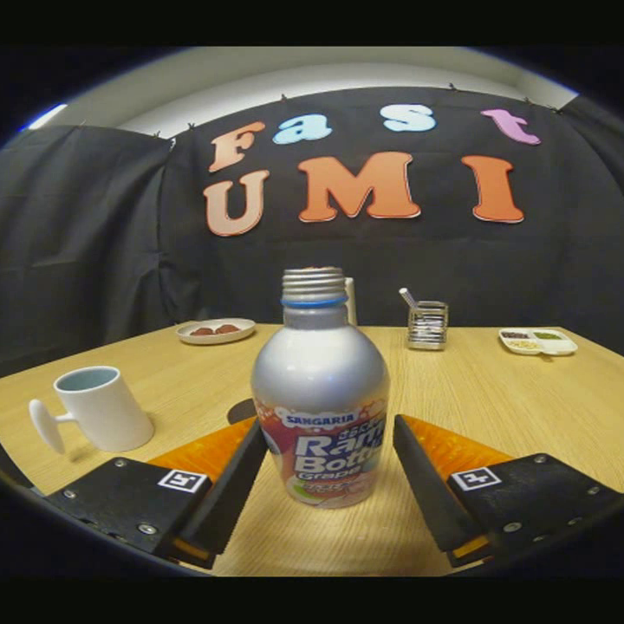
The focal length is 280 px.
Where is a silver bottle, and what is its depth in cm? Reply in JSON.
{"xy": [320, 380], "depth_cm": 11.8}
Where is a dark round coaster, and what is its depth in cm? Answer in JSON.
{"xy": [240, 409], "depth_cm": 33.1}
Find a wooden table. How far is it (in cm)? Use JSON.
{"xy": [539, 407], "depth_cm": 26.1}
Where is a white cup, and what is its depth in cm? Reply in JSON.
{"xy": [102, 407], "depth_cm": 19.6}
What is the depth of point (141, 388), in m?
0.382
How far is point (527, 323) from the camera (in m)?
0.742
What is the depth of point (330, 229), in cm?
85.0
